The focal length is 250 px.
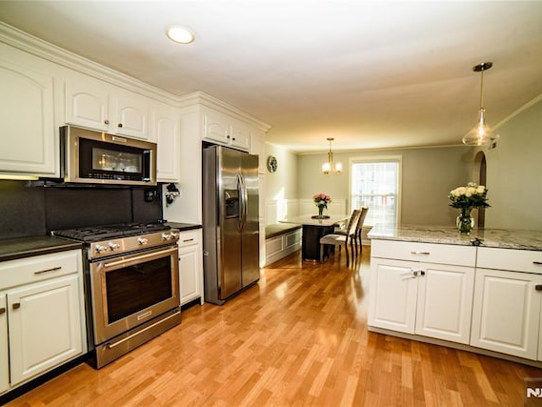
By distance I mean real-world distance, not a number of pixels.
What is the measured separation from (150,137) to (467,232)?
321 cm

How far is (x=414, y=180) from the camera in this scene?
18.8ft

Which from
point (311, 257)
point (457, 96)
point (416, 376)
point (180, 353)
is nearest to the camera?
point (416, 376)

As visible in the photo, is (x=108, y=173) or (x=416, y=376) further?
(x=108, y=173)

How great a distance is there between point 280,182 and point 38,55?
4.68 metres

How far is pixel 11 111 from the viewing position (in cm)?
176

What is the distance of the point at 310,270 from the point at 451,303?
232 centimetres

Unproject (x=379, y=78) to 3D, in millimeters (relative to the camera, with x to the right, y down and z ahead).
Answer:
(1017, -1162, 2317)

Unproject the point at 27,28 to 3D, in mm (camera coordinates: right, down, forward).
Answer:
(-1593, -1148, 1718)

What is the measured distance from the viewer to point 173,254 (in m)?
2.43

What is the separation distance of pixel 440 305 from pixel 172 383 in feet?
6.92

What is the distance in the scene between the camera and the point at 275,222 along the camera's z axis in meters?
5.85

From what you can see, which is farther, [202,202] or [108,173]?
[202,202]

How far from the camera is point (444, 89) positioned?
2.53 meters

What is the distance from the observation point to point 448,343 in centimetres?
205

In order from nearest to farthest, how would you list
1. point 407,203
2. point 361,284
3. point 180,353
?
1. point 180,353
2. point 361,284
3. point 407,203

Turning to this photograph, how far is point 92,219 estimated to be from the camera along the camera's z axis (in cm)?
245

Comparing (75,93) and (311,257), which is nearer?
(75,93)

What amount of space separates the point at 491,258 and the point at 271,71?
2.33 meters

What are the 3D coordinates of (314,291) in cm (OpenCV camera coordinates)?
(58, 114, 327)

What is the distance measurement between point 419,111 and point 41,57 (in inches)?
151

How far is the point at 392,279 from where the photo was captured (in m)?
2.17

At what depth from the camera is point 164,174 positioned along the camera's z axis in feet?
9.05
